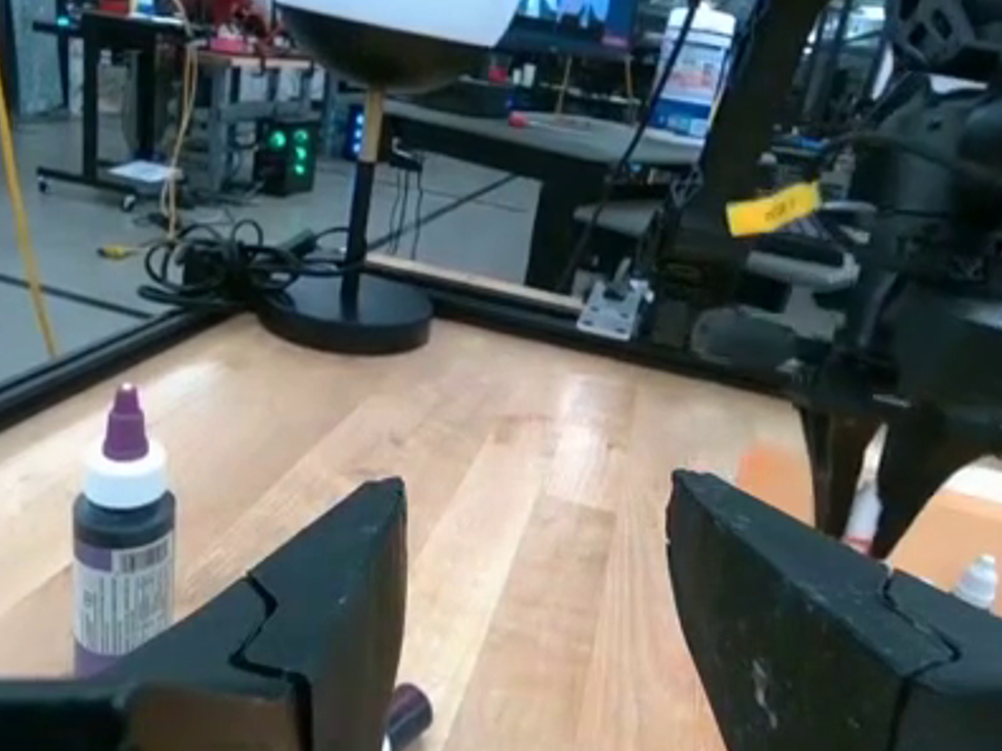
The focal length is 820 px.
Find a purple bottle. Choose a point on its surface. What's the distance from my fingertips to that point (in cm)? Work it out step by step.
Where the fingertips would meet: at (531, 496), depth ~ 11.0 cm
Purple bottle: at (125, 512), depth ~ 27.7 cm
Forward = object depth - fingertip depth = 27.7 - 11.0 = 16.7 cm
Right of the fingertips ~ -12.2 cm
Down from the fingertips ~ 3.5 cm
Distance = sqrt(forward**2 + right**2 + down**2) = sqrt(16.7**2 + (-12.2)**2 + 3.5**2) = 21.0 cm
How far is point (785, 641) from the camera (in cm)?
7.4
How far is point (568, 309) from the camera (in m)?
0.82
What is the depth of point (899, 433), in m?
0.35
